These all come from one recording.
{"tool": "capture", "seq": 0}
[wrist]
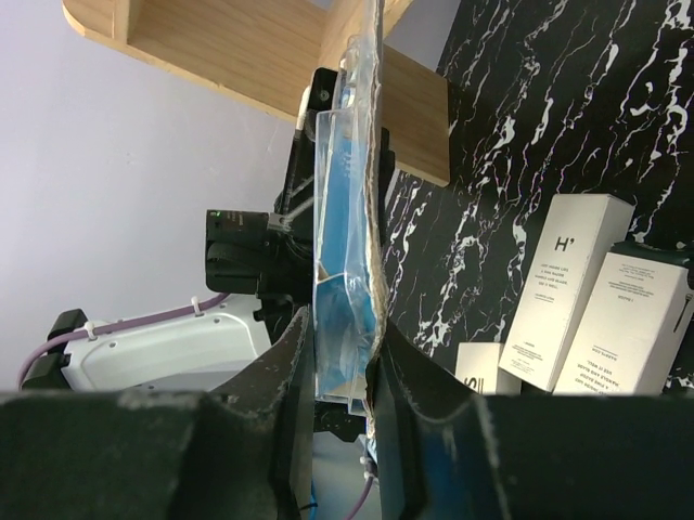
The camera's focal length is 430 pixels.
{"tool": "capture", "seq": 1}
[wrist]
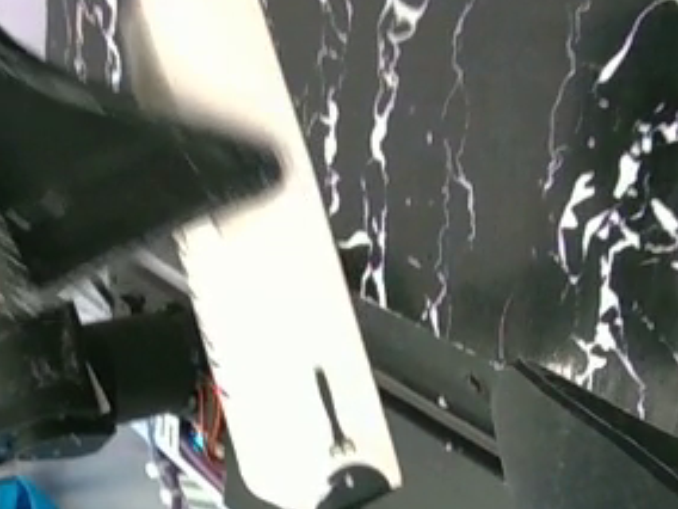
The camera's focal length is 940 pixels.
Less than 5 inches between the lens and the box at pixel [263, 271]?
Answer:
No
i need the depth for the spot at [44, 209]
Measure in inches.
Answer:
9.9 inches
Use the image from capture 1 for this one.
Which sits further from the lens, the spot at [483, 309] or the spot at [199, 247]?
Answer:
The spot at [483, 309]
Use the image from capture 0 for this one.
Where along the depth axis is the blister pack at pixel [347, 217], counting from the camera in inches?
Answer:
4.6 inches
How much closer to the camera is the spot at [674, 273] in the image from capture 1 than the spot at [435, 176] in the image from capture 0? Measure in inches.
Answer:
10.3 inches
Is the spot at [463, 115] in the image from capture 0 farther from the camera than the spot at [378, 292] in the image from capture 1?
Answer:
Yes
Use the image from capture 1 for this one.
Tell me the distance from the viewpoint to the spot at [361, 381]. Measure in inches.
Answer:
11.1 inches
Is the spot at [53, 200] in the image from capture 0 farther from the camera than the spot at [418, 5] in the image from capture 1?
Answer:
Yes
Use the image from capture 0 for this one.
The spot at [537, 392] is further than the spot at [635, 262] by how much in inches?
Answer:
3.3 inches
